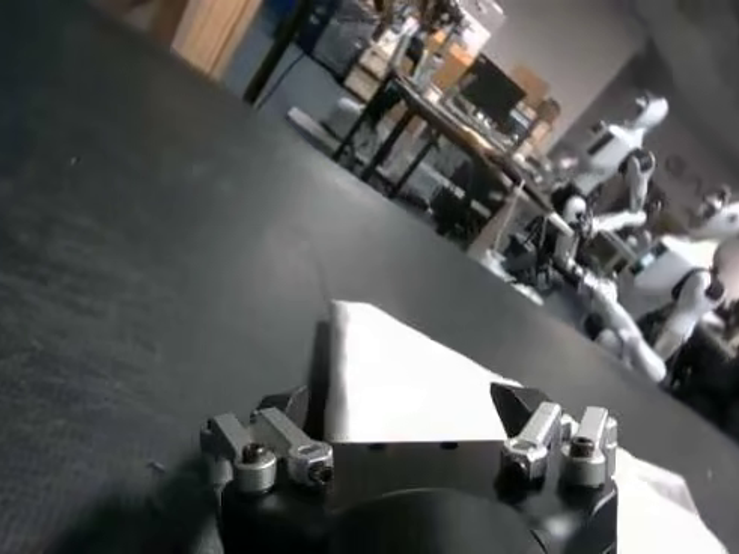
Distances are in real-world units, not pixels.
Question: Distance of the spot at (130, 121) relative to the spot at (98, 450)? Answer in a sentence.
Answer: The distance of the spot at (98, 450) from the spot at (130, 121) is about 25.3cm.

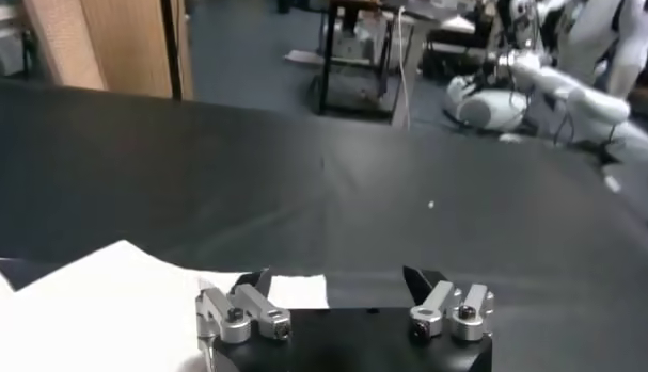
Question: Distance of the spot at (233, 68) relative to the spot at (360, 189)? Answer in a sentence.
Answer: The distance of the spot at (360, 189) from the spot at (233, 68) is about 294.6cm.

